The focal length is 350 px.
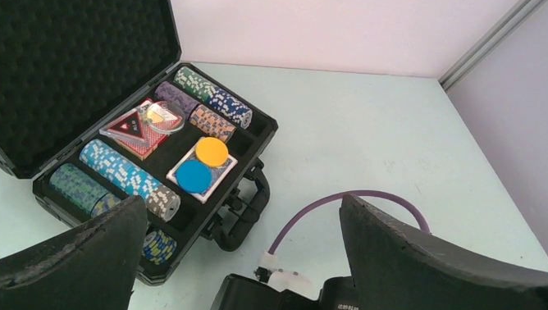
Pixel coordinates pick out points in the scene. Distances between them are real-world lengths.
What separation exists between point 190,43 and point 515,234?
0.753m

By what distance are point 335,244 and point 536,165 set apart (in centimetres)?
53.4

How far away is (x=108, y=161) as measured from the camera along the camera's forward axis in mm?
453

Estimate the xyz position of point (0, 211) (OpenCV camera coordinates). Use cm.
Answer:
(-36.1, 7.4, 43.4)

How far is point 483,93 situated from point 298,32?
512 mm

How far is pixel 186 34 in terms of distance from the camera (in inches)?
25.80

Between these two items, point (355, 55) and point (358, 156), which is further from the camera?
point (355, 55)

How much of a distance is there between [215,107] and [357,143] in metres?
0.312

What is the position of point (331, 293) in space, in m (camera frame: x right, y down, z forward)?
(0.040, 0.098, 0.250)

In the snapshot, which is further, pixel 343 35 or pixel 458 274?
pixel 343 35

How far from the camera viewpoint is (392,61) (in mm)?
872

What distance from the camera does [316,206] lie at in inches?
24.10

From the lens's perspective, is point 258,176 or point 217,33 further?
point 217,33

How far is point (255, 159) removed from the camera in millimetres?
561

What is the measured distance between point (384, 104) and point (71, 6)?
0.658 m

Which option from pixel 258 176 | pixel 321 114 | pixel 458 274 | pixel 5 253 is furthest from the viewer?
pixel 321 114

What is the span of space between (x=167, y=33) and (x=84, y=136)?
22.3cm

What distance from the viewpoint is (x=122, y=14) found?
48.9cm

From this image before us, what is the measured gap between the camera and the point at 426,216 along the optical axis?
68.9cm

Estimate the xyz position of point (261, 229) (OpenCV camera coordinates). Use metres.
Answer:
(-0.021, 0.117, 0.553)

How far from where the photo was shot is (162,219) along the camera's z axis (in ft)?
1.494

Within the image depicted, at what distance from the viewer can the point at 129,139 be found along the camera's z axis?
0.483 metres

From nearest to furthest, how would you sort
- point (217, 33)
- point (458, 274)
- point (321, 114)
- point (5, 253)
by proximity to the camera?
point (458, 274) → point (5, 253) → point (217, 33) → point (321, 114)
